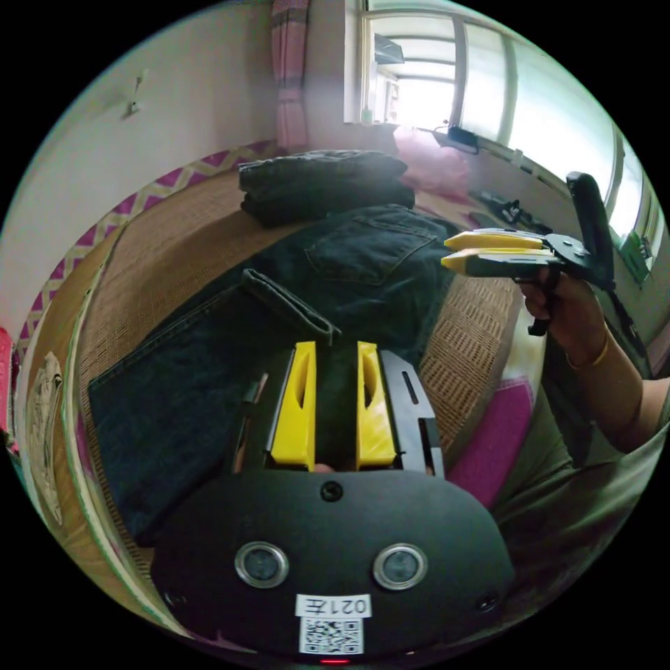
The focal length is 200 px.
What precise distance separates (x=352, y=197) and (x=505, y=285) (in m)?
0.379

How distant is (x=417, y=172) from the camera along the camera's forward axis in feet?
2.006

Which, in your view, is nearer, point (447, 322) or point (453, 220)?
point (447, 322)

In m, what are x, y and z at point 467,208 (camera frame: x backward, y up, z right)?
(-0.557, 0.506, 0.488)

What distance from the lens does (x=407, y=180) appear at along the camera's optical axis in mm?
643

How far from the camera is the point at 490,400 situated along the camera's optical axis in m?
0.185

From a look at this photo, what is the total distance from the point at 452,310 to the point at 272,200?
41.9 centimetres

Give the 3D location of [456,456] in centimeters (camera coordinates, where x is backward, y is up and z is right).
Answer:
(-15.6, -11.3, 11.6)

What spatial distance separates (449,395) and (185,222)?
0.829 meters

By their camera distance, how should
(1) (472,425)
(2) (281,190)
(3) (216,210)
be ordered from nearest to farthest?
(1) (472,425), (2) (281,190), (3) (216,210)

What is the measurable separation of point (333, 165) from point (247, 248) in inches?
10.34

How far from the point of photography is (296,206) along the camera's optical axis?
0.375 m

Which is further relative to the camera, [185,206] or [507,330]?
[185,206]

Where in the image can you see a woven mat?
(160, 251)

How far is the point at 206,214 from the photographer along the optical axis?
1.588 ft

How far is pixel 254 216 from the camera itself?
417 mm

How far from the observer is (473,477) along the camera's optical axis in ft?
0.472

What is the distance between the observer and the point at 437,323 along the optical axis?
238 millimetres
